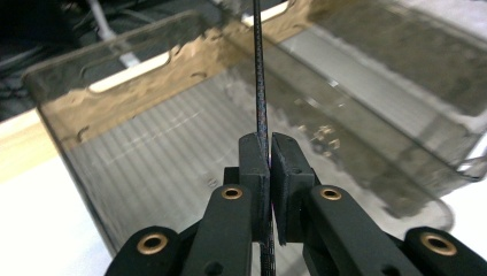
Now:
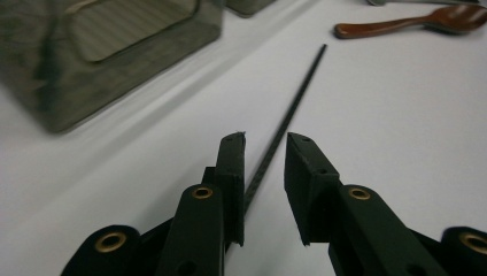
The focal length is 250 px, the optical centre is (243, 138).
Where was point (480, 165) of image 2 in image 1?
out of view
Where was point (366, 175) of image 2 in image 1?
out of view
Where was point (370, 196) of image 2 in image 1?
on the gripper
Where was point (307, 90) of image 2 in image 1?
out of view
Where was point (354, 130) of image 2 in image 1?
out of view
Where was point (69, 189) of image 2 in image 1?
out of view
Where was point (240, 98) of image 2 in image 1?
out of view
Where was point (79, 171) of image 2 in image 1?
out of view
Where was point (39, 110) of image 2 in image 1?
out of view
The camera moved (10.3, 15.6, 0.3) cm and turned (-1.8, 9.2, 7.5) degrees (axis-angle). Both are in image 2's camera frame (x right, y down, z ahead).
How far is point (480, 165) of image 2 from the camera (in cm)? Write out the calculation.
In image 1: out of view, so can't triangulate
Depth ≈ 17.4 cm
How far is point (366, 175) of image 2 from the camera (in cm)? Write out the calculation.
In image 1: out of view, so can't triangulate
Depth ≈ 15.9 cm
